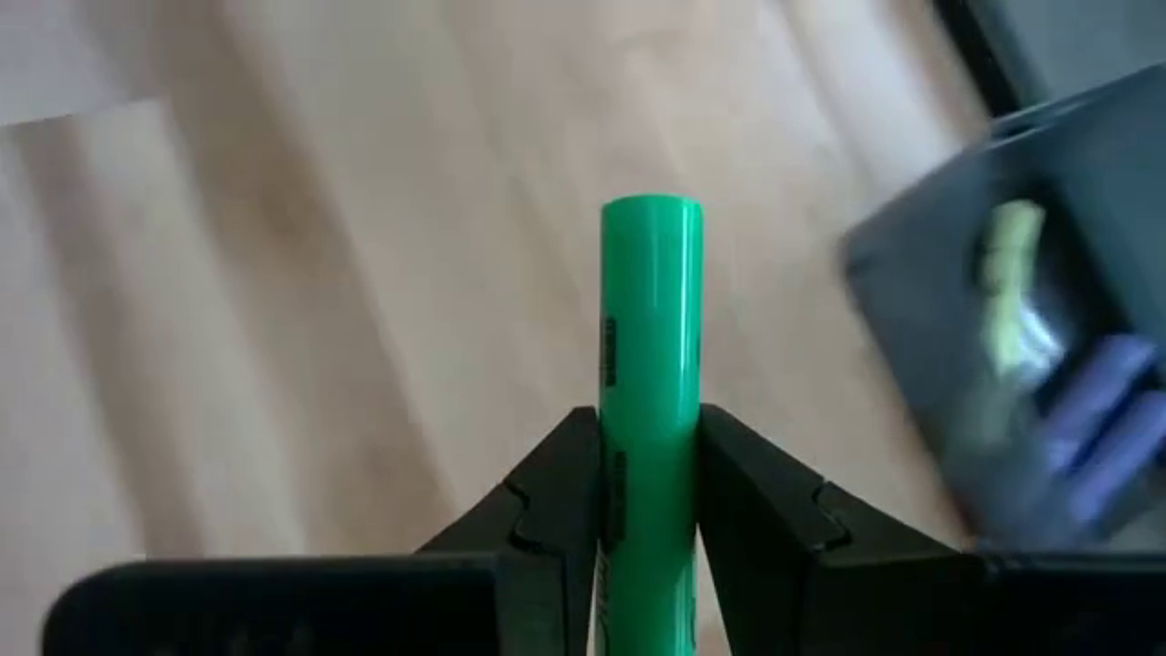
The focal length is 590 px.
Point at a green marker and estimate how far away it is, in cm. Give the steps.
Pixel: (649, 347)
Endpoints: (599, 424), (696, 426)
Span in the image = √((696 − 599)² + (426 − 424)²) = 97 px
True span ≈ 1.5 cm
Distance = focal length × true span ÷ span in the image = 590 × 1.5 ÷ 97 = 9.1 cm
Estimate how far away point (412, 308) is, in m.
0.212
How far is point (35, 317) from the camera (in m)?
0.181
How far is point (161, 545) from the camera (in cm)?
17.7
